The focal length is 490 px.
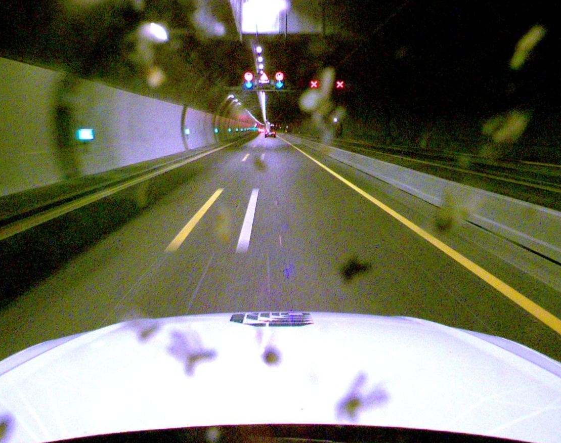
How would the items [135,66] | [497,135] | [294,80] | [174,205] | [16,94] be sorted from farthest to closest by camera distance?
[294,80] > [497,135] > [135,66] > [16,94] > [174,205]

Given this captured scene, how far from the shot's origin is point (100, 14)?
12984 millimetres

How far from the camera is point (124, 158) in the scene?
1921 centimetres

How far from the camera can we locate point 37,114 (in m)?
12.1

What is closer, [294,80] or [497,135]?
[497,135]

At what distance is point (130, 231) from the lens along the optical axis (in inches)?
296

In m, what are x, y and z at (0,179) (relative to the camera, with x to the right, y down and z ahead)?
(-6.10, -0.90, 10.43)

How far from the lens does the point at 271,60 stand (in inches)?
1743

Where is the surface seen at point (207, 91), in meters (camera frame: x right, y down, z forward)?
(-6.00, -10.31, 38.29)

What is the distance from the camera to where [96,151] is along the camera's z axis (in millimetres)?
16403

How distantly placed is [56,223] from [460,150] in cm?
2418

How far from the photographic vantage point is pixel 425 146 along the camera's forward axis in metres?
33.5

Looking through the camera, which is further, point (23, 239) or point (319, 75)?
point (319, 75)

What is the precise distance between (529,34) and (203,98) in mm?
26745

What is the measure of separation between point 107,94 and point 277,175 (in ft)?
22.9

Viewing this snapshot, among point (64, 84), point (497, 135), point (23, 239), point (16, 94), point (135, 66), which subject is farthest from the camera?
point (497, 135)

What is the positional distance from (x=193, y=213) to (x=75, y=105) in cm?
813

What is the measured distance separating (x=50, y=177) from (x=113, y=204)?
376cm

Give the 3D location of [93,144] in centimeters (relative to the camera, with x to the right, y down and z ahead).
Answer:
(-638, -256, 1619)

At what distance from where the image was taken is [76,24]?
12.2 m

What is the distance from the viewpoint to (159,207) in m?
9.60

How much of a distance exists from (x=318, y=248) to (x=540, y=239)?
8.54 feet

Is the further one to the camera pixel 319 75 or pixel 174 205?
pixel 319 75
